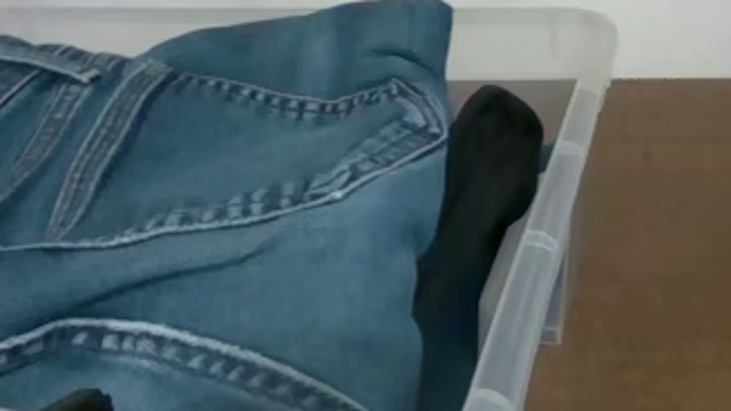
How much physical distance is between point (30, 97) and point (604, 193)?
32.4 centimetres

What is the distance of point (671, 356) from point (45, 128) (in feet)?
1.006

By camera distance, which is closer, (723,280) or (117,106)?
(117,106)

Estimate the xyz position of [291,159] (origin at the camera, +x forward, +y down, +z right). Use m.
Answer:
(0.272, -0.017, -0.026)

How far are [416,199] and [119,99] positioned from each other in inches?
6.42

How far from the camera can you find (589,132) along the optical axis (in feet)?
0.762

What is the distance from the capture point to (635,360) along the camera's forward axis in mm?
327

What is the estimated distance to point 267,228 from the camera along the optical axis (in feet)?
0.739

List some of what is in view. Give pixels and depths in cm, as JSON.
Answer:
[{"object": "jeans", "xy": [137, 233], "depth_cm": 23.8}, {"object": "black garment", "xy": [477, 188], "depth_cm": 25.5}]

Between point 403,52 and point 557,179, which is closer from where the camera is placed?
point 557,179

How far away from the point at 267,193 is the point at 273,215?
0.054ft

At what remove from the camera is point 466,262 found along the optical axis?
235 mm

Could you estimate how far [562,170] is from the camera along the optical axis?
215 millimetres

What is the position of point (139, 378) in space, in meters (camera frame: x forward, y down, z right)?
(0.203, 0.045, -0.058)

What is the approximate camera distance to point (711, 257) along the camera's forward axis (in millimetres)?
378

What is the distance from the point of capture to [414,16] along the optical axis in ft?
1.115

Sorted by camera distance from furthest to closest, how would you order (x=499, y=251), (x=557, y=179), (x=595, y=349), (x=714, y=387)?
(x=595, y=349), (x=714, y=387), (x=499, y=251), (x=557, y=179)

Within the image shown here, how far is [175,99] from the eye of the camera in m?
0.339
